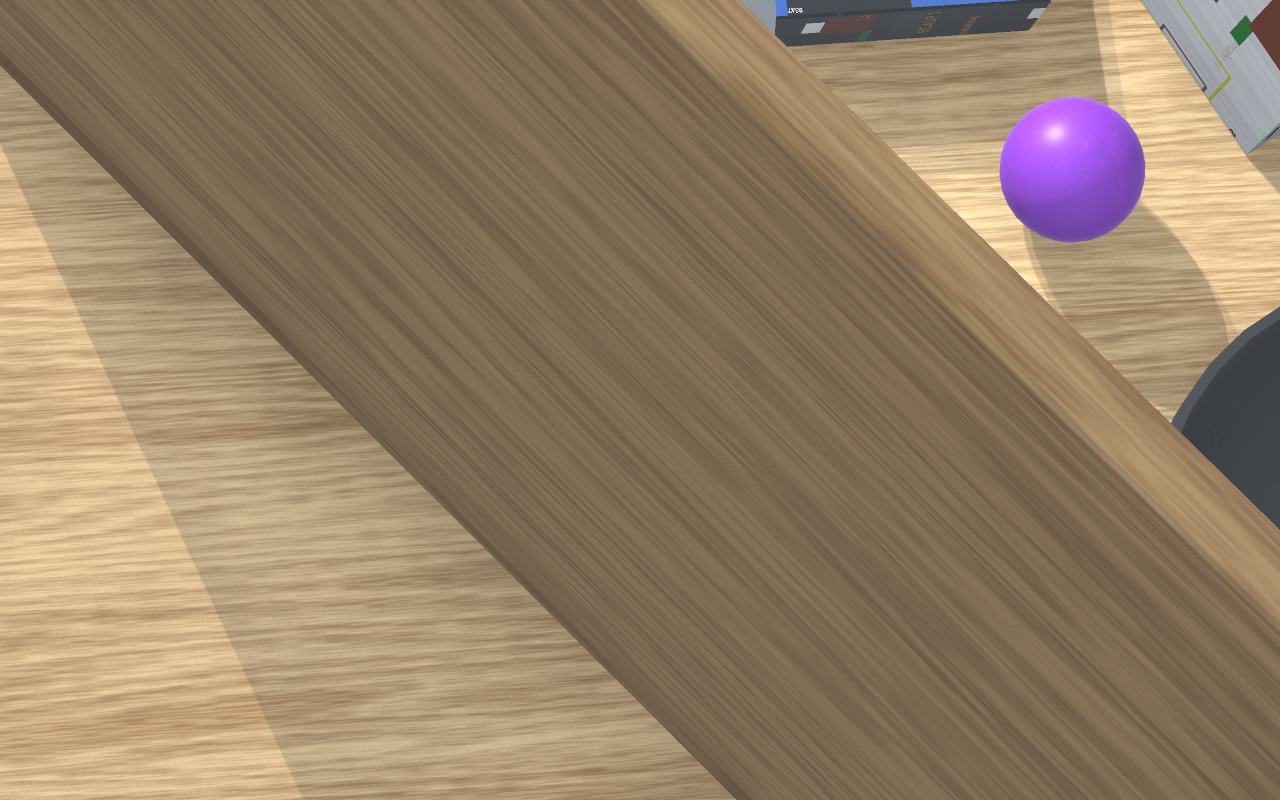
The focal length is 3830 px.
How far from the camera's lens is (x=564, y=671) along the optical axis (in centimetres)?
109.3

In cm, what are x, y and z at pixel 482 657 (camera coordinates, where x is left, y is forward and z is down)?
(4.5, 109.0, 7.3)

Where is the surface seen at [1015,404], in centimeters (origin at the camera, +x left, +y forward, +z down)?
(-6.9, 70.0, 0.1)

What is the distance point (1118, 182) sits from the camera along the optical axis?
111.1cm

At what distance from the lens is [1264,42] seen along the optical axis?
43.69 inches

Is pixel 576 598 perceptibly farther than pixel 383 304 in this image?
Yes

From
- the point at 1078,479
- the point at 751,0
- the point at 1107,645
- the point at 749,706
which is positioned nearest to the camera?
the point at 1078,479

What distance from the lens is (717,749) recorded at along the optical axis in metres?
1.062

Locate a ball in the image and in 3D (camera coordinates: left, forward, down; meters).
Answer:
(1072, 169), at (-0.125, 1.107, -0.067)

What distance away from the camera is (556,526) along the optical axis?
1.015 m

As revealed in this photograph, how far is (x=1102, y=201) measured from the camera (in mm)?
1111

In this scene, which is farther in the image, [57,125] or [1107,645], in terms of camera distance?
[57,125]

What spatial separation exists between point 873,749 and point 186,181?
25.3cm

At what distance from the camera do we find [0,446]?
1084 millimetres

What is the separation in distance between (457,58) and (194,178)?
25.3 cm

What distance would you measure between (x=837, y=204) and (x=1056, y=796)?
0.214 m

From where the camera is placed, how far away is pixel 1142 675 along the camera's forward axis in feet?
2.479

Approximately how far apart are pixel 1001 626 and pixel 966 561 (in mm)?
21
